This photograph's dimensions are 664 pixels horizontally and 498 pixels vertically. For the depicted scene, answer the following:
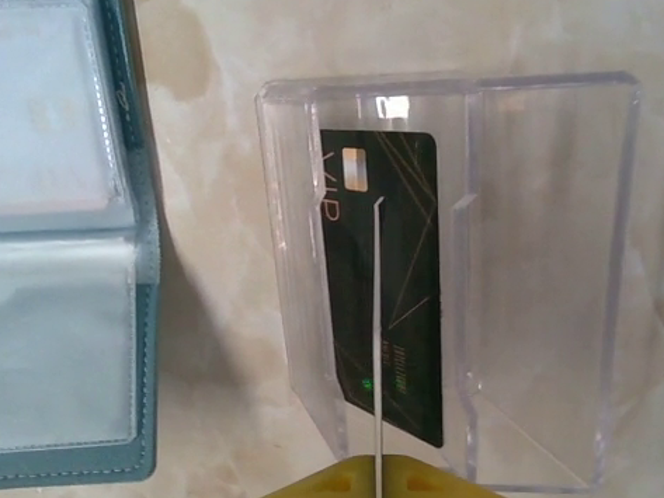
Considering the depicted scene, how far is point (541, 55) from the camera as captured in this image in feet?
0.531

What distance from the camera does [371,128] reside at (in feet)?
0.548

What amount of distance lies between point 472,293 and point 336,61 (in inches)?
3.40

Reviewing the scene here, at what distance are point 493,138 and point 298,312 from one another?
0.085 m

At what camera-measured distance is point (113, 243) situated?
172mm

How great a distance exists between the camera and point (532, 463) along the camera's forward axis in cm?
20.5

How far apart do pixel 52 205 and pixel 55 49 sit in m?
0.043

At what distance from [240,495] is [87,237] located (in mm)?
112

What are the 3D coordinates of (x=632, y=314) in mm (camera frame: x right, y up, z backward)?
(106, -23, -186)

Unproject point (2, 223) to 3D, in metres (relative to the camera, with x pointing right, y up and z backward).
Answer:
(-0.096, 0.007, -0.170)

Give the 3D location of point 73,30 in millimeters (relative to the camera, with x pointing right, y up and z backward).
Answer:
(-68, 58, -154)

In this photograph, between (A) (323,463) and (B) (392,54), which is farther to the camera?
(A) (323,463)

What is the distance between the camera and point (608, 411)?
0.197m

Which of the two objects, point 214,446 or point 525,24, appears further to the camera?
point 214,446

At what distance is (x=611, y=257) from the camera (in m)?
0.180

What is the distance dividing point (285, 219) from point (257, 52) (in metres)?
0.050

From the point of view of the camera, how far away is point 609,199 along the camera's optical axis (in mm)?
174

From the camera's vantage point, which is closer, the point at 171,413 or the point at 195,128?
the point at 195,128

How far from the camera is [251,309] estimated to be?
18.8 cm

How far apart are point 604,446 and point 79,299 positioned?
0.193 metres

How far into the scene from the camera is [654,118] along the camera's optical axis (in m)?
0.166
